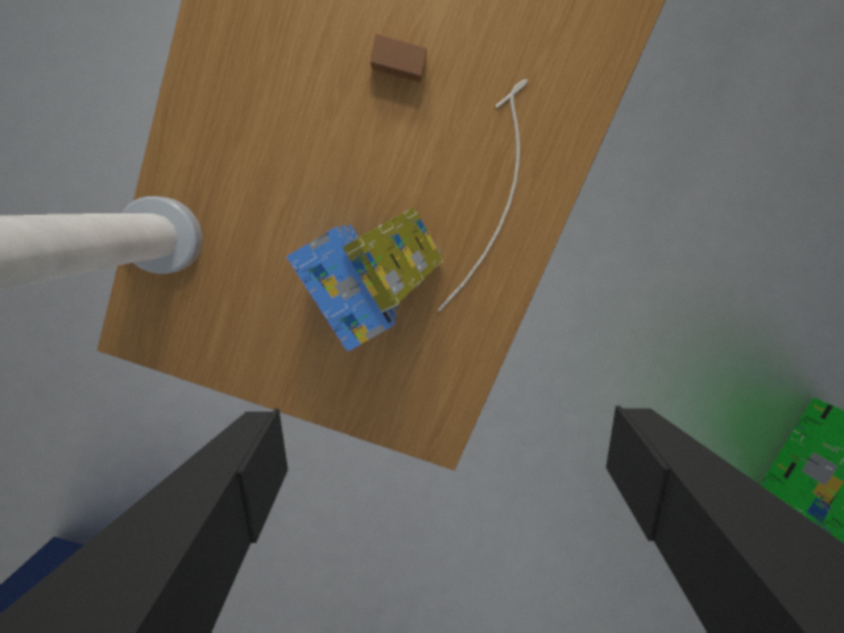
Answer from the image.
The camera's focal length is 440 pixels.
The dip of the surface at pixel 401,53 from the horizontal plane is 0 degrees.
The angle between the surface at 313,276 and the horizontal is 0 degrees.
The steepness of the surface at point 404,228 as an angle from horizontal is 62 degrees.
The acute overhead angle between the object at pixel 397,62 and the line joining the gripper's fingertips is 14 degrees.
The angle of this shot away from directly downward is 13 degrees.
